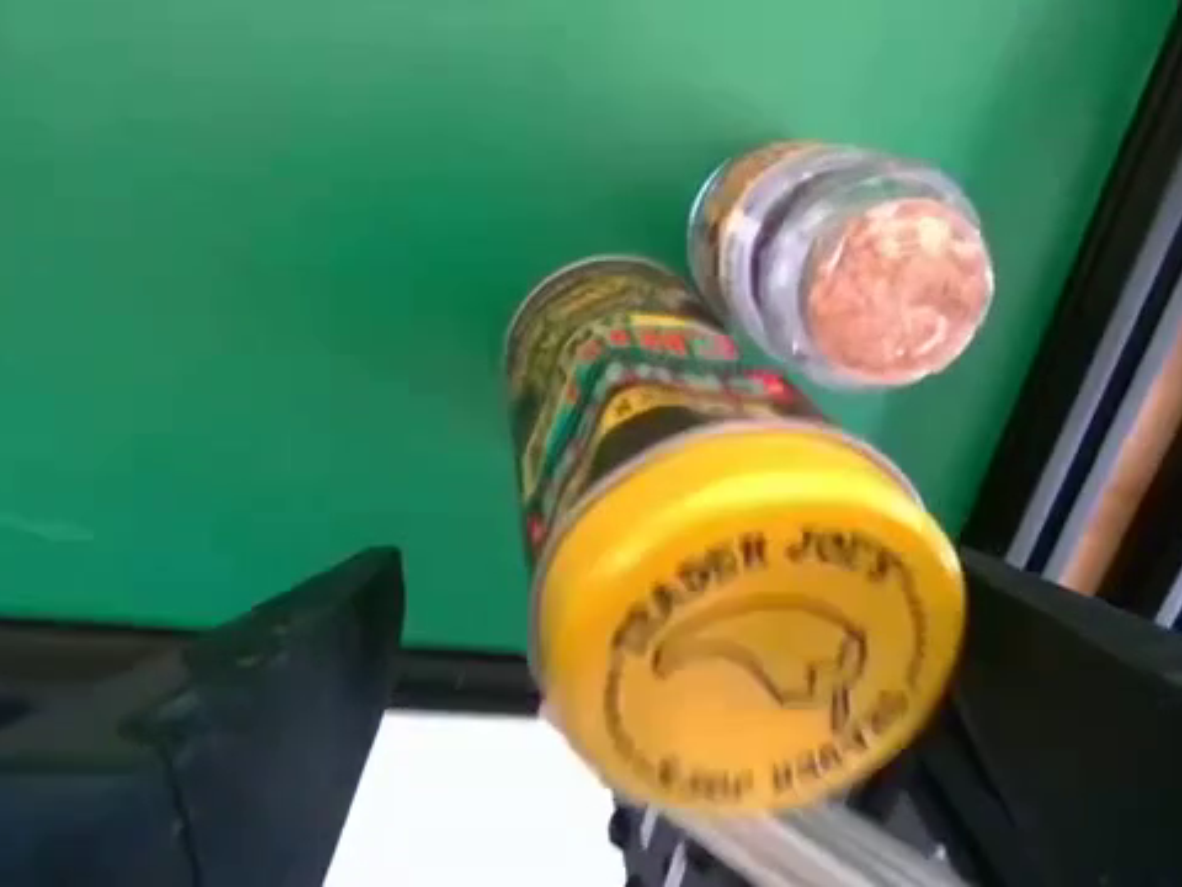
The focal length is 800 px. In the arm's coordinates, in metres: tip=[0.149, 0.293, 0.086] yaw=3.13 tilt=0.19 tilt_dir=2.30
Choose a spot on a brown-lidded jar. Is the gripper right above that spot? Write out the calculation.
Brown-lidded jar: pixel (853, 259)
Where the gripper would land: (678, 574)
Error right in the image ≈ 0.035 m
Error up in the image ≈ 0.032 m
Image right, in the arm's axes = (cos(yaw), sin(yaw)) = (cos(3.13), sin(3.13)) = (-1.000, 0.012)
Image up, in the arm's axes = (-sin(yaw), cos(yaw)) = (-0.012, -1.000)
Move = error right · image right + error up · image up = 0.035 · (-1.000, 0.012) + 0.032 · (-0.012, -1.000) = (-0.035, -0.032) m
Target = tip + move = (0.149, 0.293) + (-0.035, -0.032) = (0.114, 0.261) m
Length of the move = √((-0.035)² + (-0.032)²) = 0.047 m
Lined up (within 0.02 m)? 0.047 ≥ 0.02, so no
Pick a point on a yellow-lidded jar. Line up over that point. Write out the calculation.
Yellow-lidded jar: pixel (742, 627)
Where the gripper would land: (678, 574)
Error right in the image ≈ 0.002 m
Error up in the image ≈ 0.010 m (measured parallel to the ground, though from here the point appears below the landing spot)
Image right, in the arm's axes = (cos(yaw), sin(yaw)) = (cos(3.13), sin(3.13)) = (-1.000, 0.012)
Image up, in the arm's axes = (-sin(yaw), cos(yaw)) = (-0.012, -1.000)
Move = error right · image right + error up · image up = 0.002 · (-1.000, 0.012) + 0.010 · (-0.012, -1.000) = (-0.002, -0.010) m
Target = tip + move = (0.149, 0.293) + (-0.002, -0.010) = (0.147, 0.283) m
Length of the move = √((-0.002)² + (-0.010)²) = 0.010 m
Lined up to begin with (within 0.02 m)? 0.010 < 0.02, so yes
